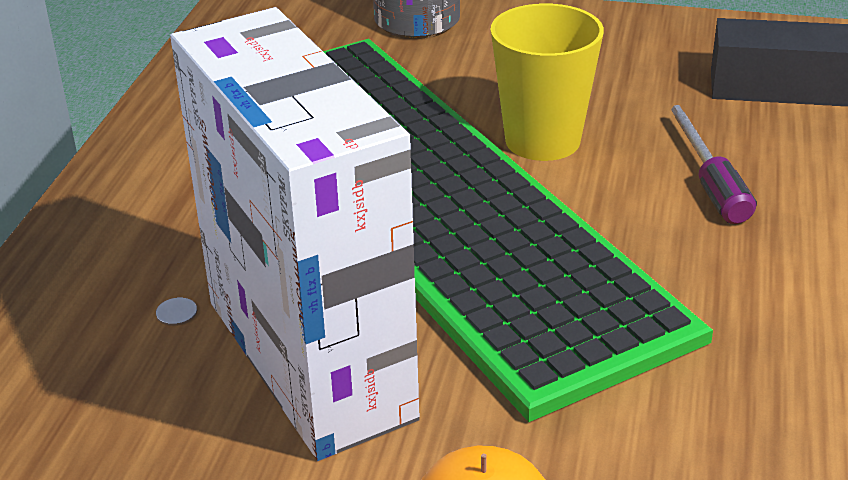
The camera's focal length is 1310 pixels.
Need depth of the screwdriver near <719, 178> from the camera. (in centimetres)
Answer: 88.0
Compute the depth of the coin near <176, 311> in camera coordinates. (in centimetres)
Answer: 81.3
Need the closer of the box near <303, 225> and the spot at pixel <431, 224> to the camera.
Answer: box near <303, 225>
From where this photo was taken, how far away is the spot at pixel <121, 92> (centimetres)?
Answer: 257.2
Depth comparison between the spot at pixel <381, 178> and the cup near <545, 80>: which is farther?
Answer: cup near <545, 80>
Tell me the distance between the camera and the spot at pixel <143, 32>. (in centimetres)
Answer: 277.7
i need the depth for the spot at pixel <813, 100>
(in centimetres)
Answer: 99.9
